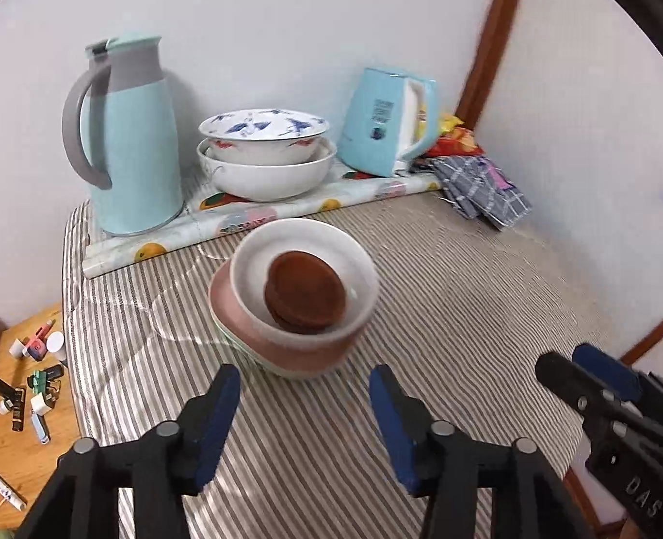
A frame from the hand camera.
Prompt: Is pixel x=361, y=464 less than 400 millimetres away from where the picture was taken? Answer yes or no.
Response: Yes.

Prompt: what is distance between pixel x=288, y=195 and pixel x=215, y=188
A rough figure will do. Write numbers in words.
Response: One hundred twenty-eight millimetres.

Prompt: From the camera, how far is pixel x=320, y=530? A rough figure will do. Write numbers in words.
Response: One hundred sixty-five millimetres.

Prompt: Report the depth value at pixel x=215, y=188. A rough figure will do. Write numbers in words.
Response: Four hundred seventeen millimetres.

